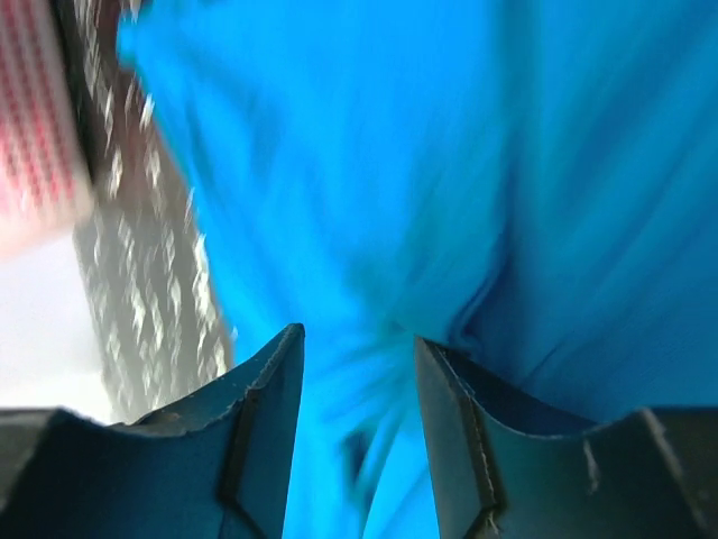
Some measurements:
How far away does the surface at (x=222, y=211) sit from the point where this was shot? 219 mm
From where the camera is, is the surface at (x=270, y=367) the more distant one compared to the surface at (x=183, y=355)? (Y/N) N
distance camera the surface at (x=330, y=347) 179 mm
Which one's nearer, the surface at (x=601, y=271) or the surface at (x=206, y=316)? the surface at (x=601, y=271)
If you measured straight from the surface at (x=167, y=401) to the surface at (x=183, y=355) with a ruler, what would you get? 127 mm
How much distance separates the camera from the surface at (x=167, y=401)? 470 mm
